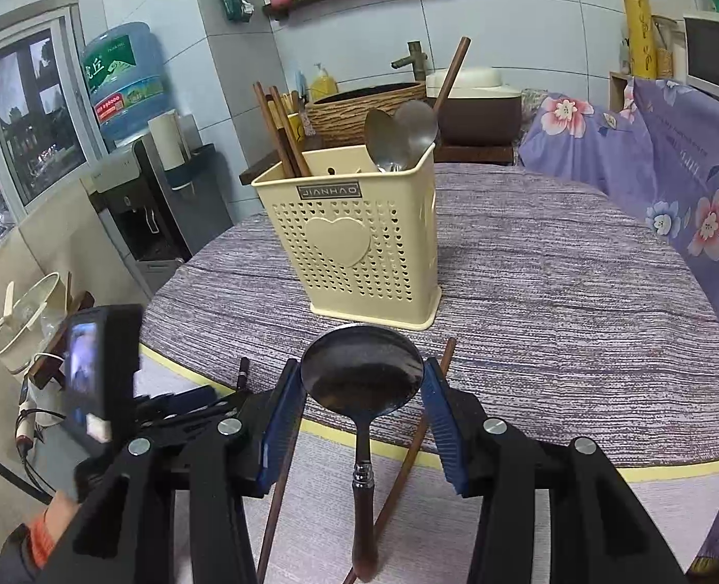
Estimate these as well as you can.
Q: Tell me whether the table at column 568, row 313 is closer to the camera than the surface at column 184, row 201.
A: yes
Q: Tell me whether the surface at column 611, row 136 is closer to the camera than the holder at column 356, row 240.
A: no
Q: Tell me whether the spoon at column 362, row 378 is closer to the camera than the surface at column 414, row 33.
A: yes
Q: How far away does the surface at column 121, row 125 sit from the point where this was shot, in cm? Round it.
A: 68
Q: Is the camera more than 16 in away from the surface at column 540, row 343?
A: no
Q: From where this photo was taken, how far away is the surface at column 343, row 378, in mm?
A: 116
